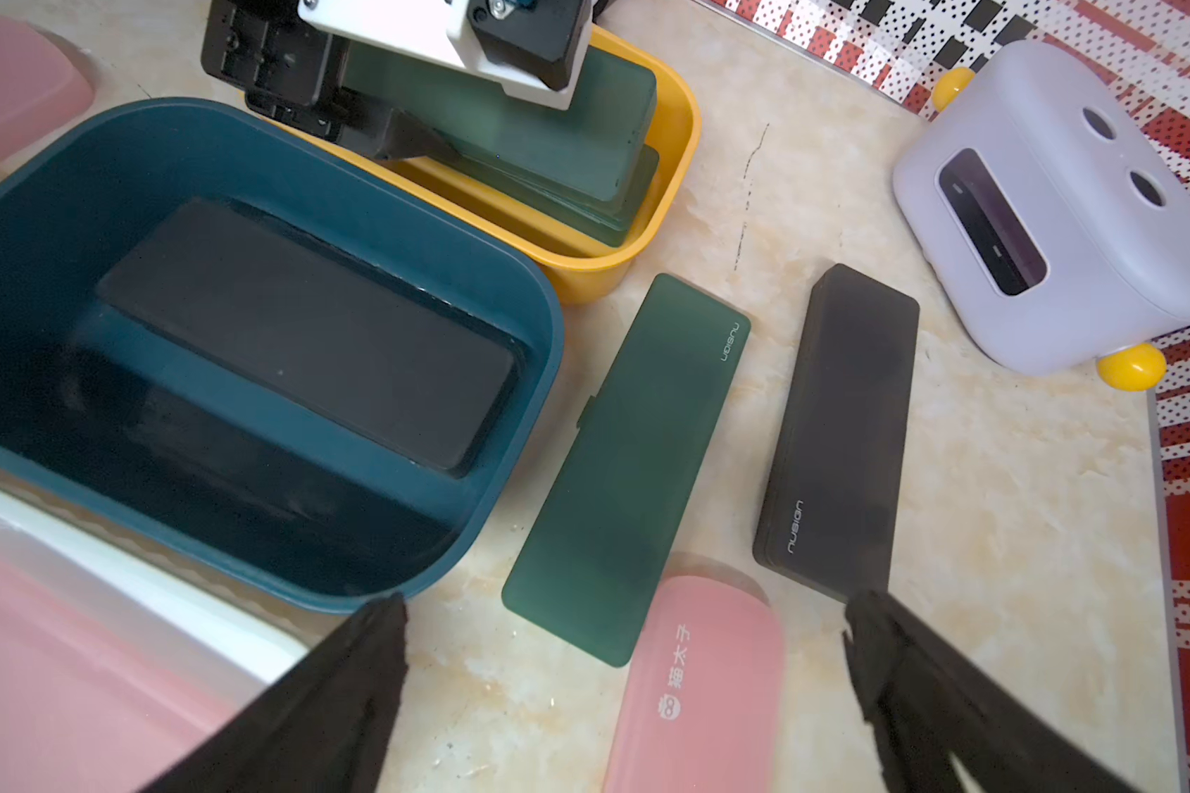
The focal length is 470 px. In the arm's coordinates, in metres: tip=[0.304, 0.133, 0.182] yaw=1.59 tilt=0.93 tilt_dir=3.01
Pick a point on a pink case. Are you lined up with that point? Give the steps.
Pink case: pixel (695, 735)
Going straight down, the gripper lands at: (564, 618)
Gap right in the image ≈ 0.066 m
Gap up in the image ≈ -0.046 m
Image right, in the arm's axes = (cos(yaw), sin(yaw)) = (cos(1.59), sin(1.59)) = (-0.019, 1.000)
Image up, in the arm's axes = (-sin(yaw), cos(yaw)) = (-1.000, -0.019)
Move = gap right × image right + gap up × image up = 0.066 × (-0.019, 1.000) + (-0.046) × (-1.000, -0.019) = (0.045, 0.067) m
Target = tip + move = (0.304, 0.133) + (0.045, 0.067) = (0.349, 0.200) m
Length of the move = √(0.045² + 0.067²) = 0.081 m
Lined up (within 0.02 m)? 0.081 ≥ 0.02, so no
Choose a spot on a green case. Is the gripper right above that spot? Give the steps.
Green case: pixel (586, 571)
Going straight down, the gripper lands at: (564, 618)
Gap right in the image ≈ 0.009 m
Gap up in the image ≈ 0.020 m
Image right, in the arm's axes = (cos(yaw), sin(yaw)) = (cos(1.59), sin(1.59)) = (-0.019, 1.000)
Image up, in the arm's axes = (-sin(yaw), cos(yaw)) = (-1.000, -0.019)
Move = gap right × image right + gap up × image up = 0.009 × (-0.019, 1.000) + 0.020 × (-1.000, -0.019) = (-0.020, 0.009) m
Target = tip + move = (0.304, 0.133) + (-0.020, 0.009) = (0.284, 0.142) m
Length of the move = √((-0.020)² + 0.009²) = 0.022 m
Lined up (within 0.02 m)? 0.022 ≥ 0.02, so no
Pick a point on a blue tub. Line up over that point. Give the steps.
Blue tub: pixel (75, 398)
Going straight down, the gripper lands at: (564, 618)
Gap right in the image ≈ -0.244 m
Gap up in the image ≈ 0.090 m
Image right, in the arm's axes = (cos(yaw), sin(yaw)) = (cos(1.59), sin(1.59)) = (-0.019, 1.000)
Image up, in the arm's axes = (-sin(yaw), cos(yaw)) = (-1.000, -0.019)
Move = gap right × image right + gap up × image up = -0.244 × (-0.019, 1.000) + 0.090 × (-1.000, -0.019) = (-0.085, -0.246) m
Target = tip + move = (0.304, 0.133) + (-0.085, -0.246) = (0.219, -0.113) m
Length of the move = √((-0.085)² + (-0.246)²) = 0.260 m
Already lined up (within 0.02 m)? 0.260 ≥ 0.02, so no
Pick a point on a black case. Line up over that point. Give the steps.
Black case: pixel (831, 501)
Going straight down, the gripper lands at: (564, 618)
Gap right in the image ≈ 0.149 m
Gap up in the image ≈ 0.057 m
Image right, in the arm's axes = (cos(yaw), sin(yaw)) = (cos(1.59), sin(1.59)) = (-0.019, 1.000)
Image up, in the arm's axes = (-sin(yaw), cos(yaw)) = (-1.000, -0.019)
Move = gap right × image right + gap up × image up = 0.149 × (-0.019, 1.000) + 0.057 × (-1.000, -0.019) = (-0.060, 0.148) m
Target = tip + move = (0.304, 0.133) + (-0.060, 0.148) = (0.244, 0.281) m
Length of the move = √((-0.060)² + 0.148²) = 0.160 m
Already lined up (within 0.02 m)? 0.160 ≥ 0.02, so no
